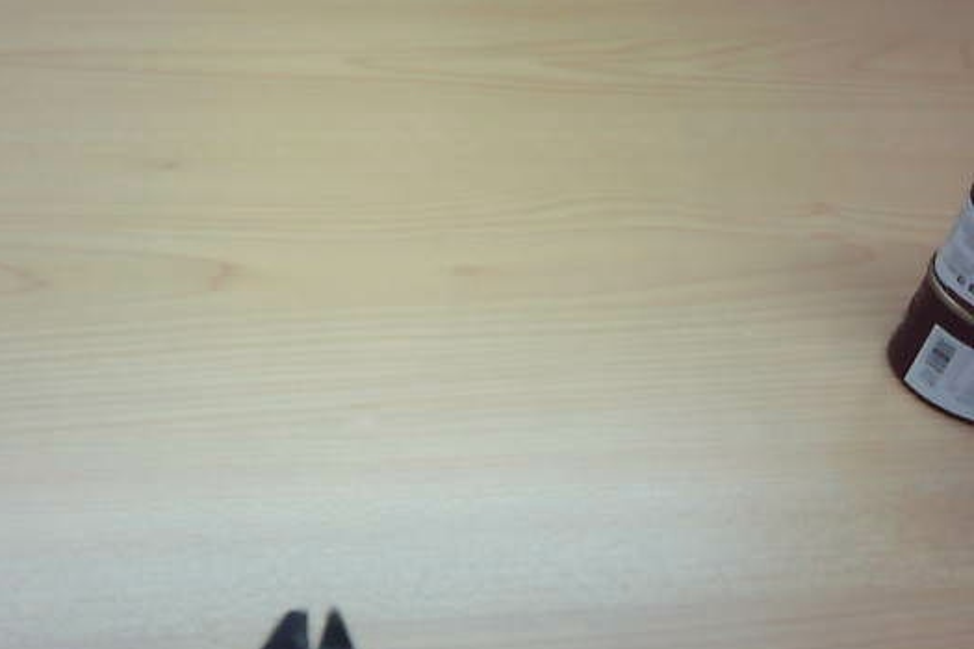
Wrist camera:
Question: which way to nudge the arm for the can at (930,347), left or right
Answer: right

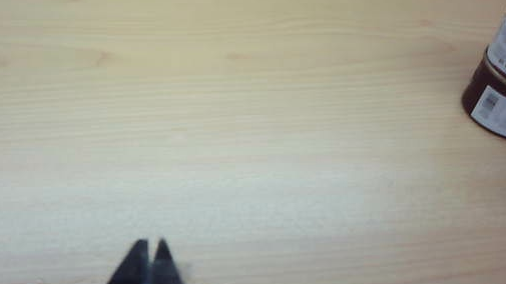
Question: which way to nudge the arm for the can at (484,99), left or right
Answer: right

